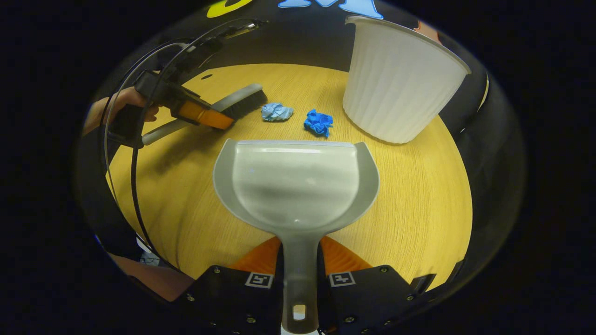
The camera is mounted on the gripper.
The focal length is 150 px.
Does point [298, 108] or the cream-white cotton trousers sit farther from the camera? no cream-white cotton trousers visible
Find the depth of the dustpan. Measure in millimeters. 179 mm
